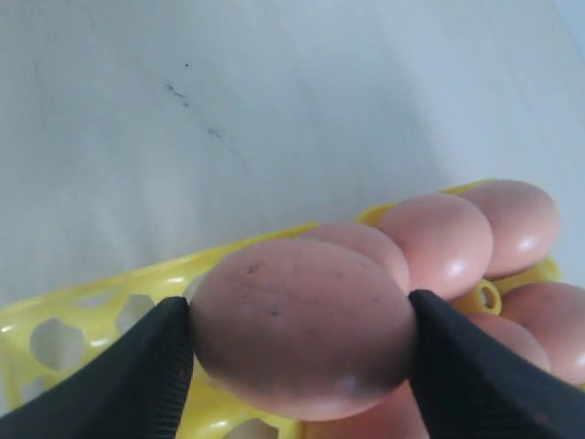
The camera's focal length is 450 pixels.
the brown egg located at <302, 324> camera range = 9.4 cm
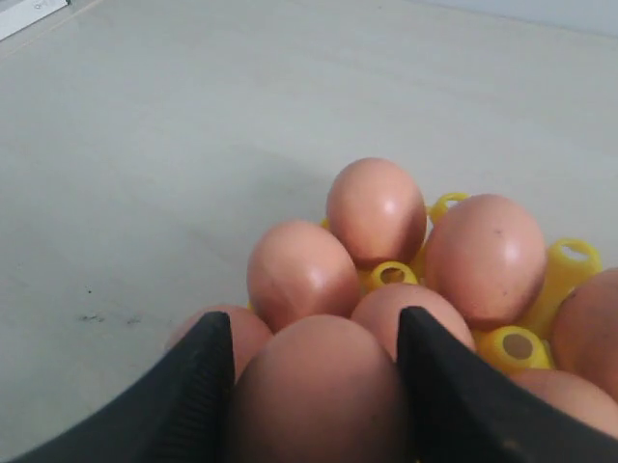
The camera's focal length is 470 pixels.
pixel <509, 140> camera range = 28.5 cm
